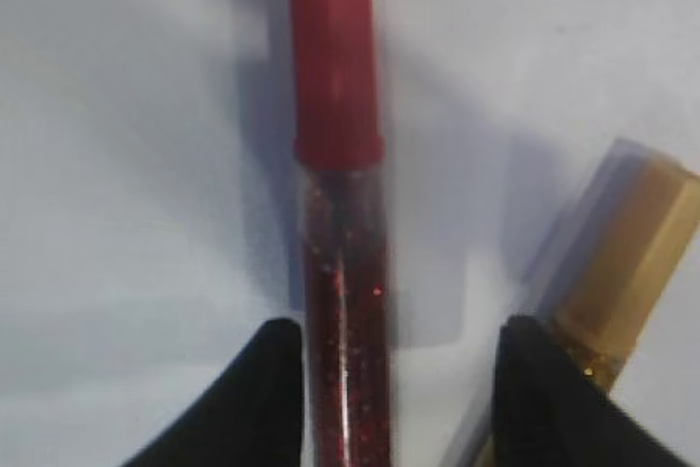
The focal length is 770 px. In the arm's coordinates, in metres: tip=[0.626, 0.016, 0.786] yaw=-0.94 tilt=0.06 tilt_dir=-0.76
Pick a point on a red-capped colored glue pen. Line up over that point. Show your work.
Red-capped colored glue pen: pixel (339, 141)
Spot straight below the gripper: (399, 355)
Error right in the image ≈ -0.010 m
Error up in the image ≈ 0.039 m
Image right, in the arm's axes = (cos(yaw), sin(yaw)) = (cos(-0.94), sin(-0.94)) = (0.590, -0.808)
Image up, in the arm's axes = (-sin(yaw), cos(yaw)) = (0.808, 0.590)
Move = error right × image right + error up × image up = -0.010 × (0.590, -0.808) + 0.039 × (0.808, 0.590) = (0.026, 0.031) m
New position = tip + move = (0.626, 0.016) + (0.026, 0.031) = (0.652, 0.047) m
Distance to move = √(0.026² + 0.031²) = 0.040 m
Lined up to begin with (within 0.02 m)? 0.040 ≥ 0.02, so no
